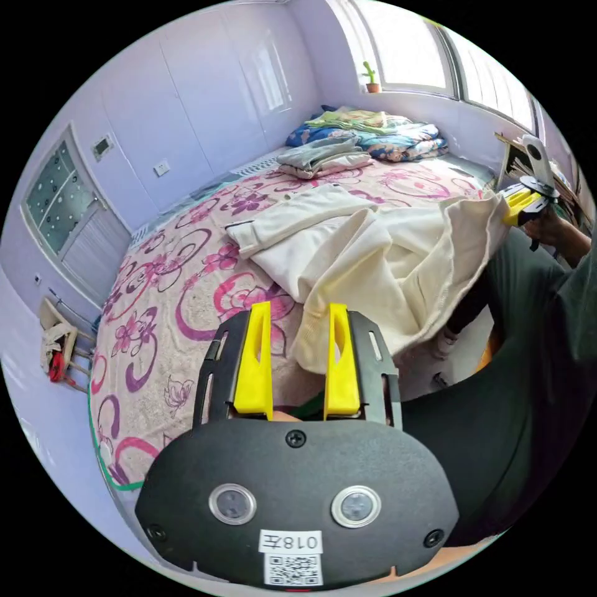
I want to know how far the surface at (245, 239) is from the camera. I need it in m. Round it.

0.45 meters

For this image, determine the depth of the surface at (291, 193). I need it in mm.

656 millimeters

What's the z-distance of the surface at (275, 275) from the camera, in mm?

367 millimeters

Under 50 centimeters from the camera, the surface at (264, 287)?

yes

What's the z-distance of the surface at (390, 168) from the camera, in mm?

757 millimeters

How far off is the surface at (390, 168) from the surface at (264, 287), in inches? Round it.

41 inches

